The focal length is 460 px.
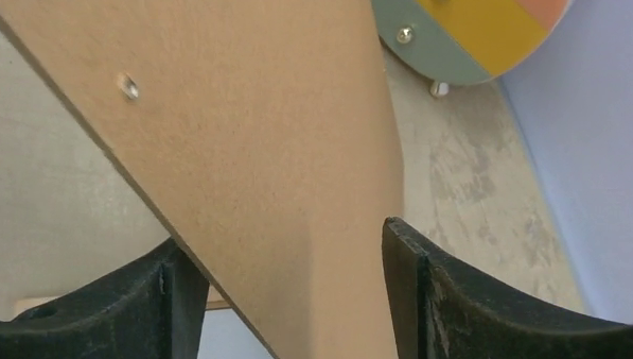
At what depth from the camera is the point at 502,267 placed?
1.827 ft

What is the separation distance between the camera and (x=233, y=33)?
0.136 m

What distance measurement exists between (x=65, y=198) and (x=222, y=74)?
347 millimetres

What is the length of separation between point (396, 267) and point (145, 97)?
0.255ft

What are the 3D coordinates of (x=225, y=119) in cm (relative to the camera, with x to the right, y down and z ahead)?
(-2.5, -1.6, 12.3)

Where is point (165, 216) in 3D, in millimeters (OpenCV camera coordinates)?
(-31, 7, 93)

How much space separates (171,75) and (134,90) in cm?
1.5

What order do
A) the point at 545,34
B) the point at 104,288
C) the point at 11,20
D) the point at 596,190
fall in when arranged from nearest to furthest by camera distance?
the point at 11,20 < the point at 104,288 < the point at 545,34 < the point at 596,190

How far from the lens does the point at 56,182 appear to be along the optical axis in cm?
40.7

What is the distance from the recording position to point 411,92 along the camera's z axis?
0.617 metres

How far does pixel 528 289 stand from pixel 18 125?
578 millimetres

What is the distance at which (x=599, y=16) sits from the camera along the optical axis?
1.897 feet

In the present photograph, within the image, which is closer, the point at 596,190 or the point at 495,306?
the point at 495,306

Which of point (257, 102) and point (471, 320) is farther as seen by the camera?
point (257, 102)

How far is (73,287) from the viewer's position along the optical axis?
1.244 ft

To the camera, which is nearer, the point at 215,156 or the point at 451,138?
the point at 215,156

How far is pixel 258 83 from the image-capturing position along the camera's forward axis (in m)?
0.147

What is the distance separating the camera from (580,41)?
60.0cm

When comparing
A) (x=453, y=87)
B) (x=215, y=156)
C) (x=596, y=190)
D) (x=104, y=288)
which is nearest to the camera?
(x=104, y=288)

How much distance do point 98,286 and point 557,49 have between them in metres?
0.687

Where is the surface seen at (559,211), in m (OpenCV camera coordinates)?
(0.327, 0.044, 0.628)

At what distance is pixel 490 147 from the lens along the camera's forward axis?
2.072 feet

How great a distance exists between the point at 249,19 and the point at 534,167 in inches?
23.53
